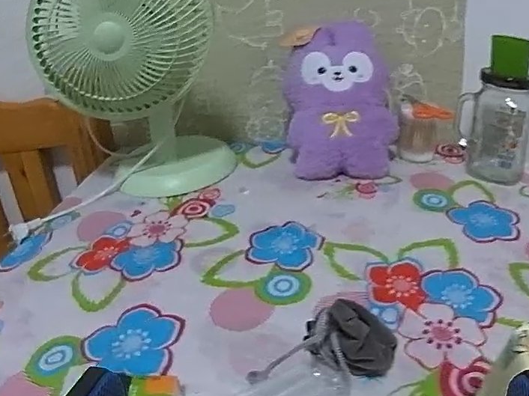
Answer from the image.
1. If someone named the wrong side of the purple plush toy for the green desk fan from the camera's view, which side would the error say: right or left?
Right.
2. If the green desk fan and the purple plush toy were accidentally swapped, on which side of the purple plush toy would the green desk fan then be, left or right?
Right.
